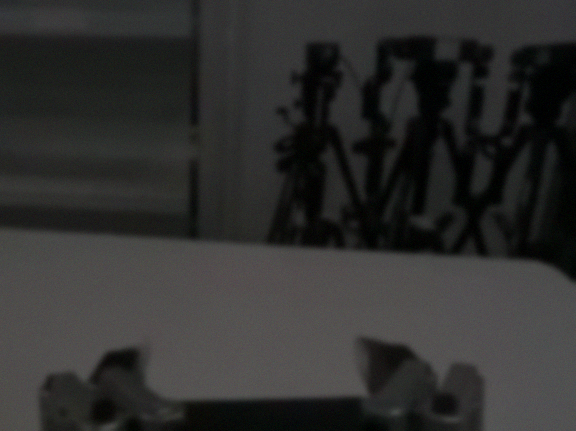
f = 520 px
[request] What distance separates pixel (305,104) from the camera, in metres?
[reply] 1.21 m
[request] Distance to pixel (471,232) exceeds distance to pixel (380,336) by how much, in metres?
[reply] 0.89 m
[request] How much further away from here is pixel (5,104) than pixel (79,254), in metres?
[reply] 0.82 m
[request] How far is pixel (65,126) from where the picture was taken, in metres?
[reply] 1.42 m
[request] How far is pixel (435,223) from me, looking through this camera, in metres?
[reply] 1.35 m
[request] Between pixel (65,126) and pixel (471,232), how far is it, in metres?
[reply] 1.12 m
